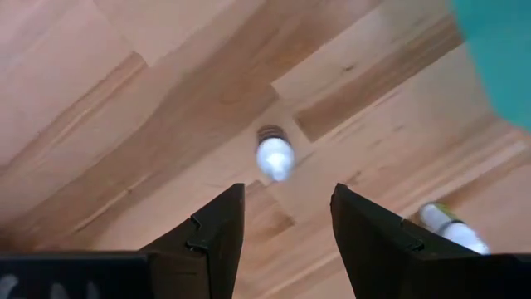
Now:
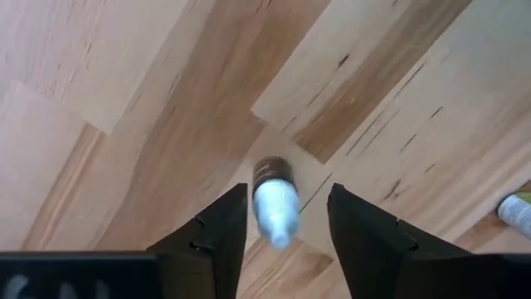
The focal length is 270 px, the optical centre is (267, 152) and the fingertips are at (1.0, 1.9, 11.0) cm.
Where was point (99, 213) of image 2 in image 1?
[116, 131]
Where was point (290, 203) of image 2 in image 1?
[281, 164]
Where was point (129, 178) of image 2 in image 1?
[153, 109]
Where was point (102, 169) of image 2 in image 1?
[132, 95]
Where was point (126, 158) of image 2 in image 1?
[157, 91]
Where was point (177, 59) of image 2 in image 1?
[229, 26]
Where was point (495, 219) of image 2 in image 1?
[417, 219]
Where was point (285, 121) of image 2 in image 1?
[294, 100]
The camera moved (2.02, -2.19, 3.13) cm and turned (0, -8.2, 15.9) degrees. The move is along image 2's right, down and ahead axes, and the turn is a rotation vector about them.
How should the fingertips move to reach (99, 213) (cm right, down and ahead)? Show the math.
Same point in image 1: (116, 131)
Lens distortion: small
Corrected for the turn = (116, 131) rotated by (0, 8.2, -15.9) degrees = (163, 167)
Parallax in x = 163 − 99 = 64 px
Pixels from centre = 163 − 267 = -104 px
Depth = (focal length × move right − pixels from centre × move ahead) / parallax = (270 × 2.02 − (-104) × 3.13) / 64 = (545.4 − (-325.52)) / 64 = 870.92 / 64 = 13.6 cm
Right of the camera = (x − centre x) × depth / focal length = (99 − 267) × 13.6 / 270 = -8.5 cm
Down from the camera = (y − centre y) × depth / focal length = (213 − 152) × 13.6 / 270 = 3.1 cm
Offset = (right, down, depth) − fingertips = (-8.5, 3.1, 13.6) − (1.0, 1.9, 11.0) = (-9.5, 1.2, 2.6) cm
Between the fingers? no
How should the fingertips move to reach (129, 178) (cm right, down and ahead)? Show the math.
Same point in image 1: (153, 109)
Lens distortion: small
Corrected for the turn = (153, 109) rotated by (0, 8.2, -15.9) degrees = (189, 137)
Parallax in x = 189 − 129 = 60 px
Pixels from centre = 189 − 267 = -78 px
Depth = (focal length × move right − pixels from centre × move ahead) / parallax = (270 × 2.02 − (-78) × 3.13) / 60 = (545.4 − (-244.14)) / 60 = 789.54 / 60 = 13.2 cm
Right of the camera = (x − centre x) × depth / focal length = (129 − 267) × 13.2 / 270 = -6.7 cm
Down from the camera = (y − centre y) × depth / focal length = (178 − 152) × 13.2 / 270 = 1.3 cm
Offset = (right, down, depth) − fingertips = (-6.7, 1.3, 13.2) − (1.0, 1.9, 11.0) = (-7.7, -0.6, 2.2) cm
Between the fingers? no
